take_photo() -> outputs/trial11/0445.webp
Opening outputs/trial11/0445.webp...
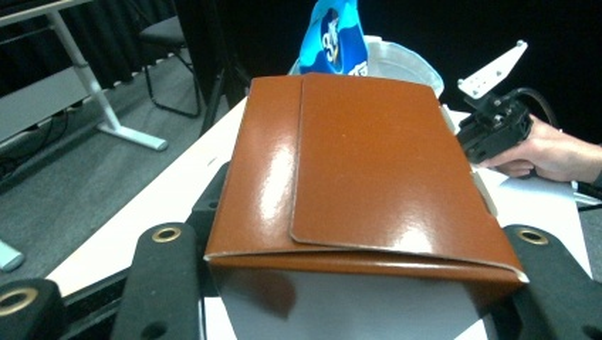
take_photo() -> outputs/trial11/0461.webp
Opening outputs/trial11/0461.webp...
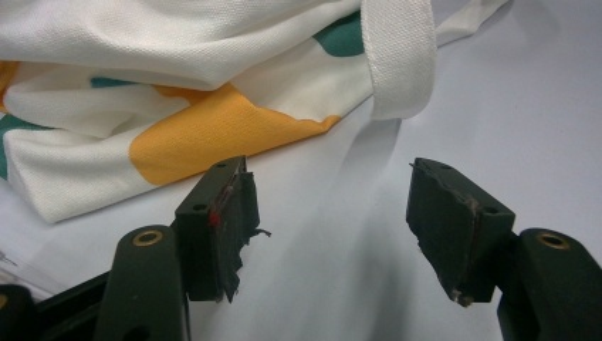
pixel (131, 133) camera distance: 135 mm
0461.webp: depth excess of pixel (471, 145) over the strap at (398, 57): 49 mm
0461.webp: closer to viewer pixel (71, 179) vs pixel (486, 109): Pixel (71, 179)
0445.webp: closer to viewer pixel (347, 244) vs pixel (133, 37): Pixel (347, 244)
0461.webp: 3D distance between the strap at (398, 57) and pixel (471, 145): 75 mm
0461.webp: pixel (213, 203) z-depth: 71 mm
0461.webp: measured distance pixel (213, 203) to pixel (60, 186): 107 mm
